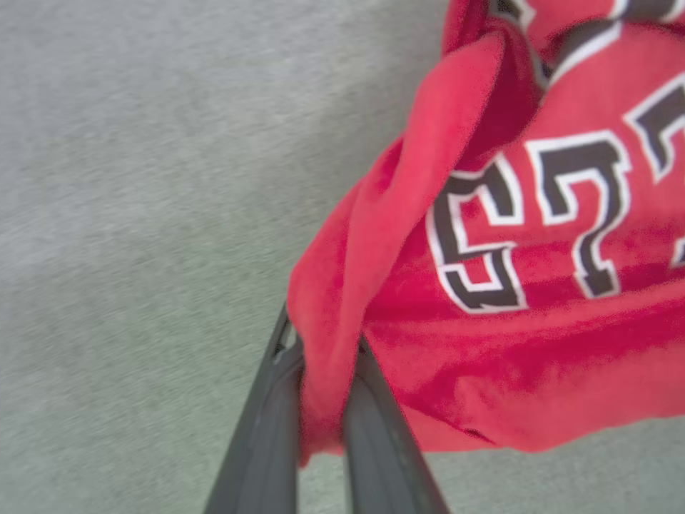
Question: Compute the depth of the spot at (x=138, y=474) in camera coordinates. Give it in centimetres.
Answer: 15.9 cm

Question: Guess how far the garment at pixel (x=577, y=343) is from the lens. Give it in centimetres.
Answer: 15.6 cm

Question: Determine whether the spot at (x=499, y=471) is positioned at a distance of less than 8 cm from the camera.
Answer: No

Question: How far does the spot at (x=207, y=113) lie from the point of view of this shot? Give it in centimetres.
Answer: 17.0 cm

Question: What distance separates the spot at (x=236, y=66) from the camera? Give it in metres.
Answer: 0.174 m

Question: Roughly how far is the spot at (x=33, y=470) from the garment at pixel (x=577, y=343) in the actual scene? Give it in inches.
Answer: 10.4 in

